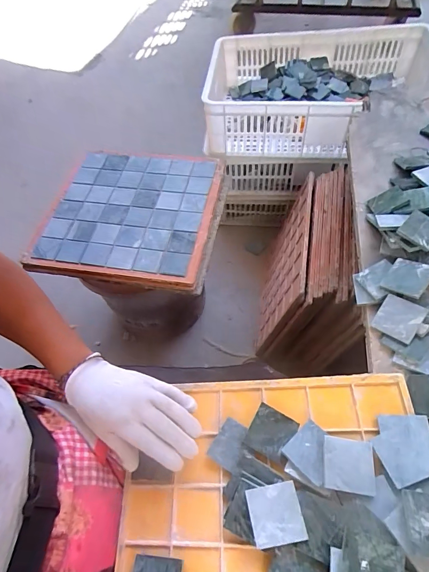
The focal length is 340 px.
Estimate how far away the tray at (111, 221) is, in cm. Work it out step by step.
Endpoints: (43, 221), (220, 221)
Actual size ≈ 37.6 cm
Size in pixels = 220 - 43 = 177 px
Depth = focal length × actual size / size in pixels = 340 × 37.6 / 177 = 72.2 cm
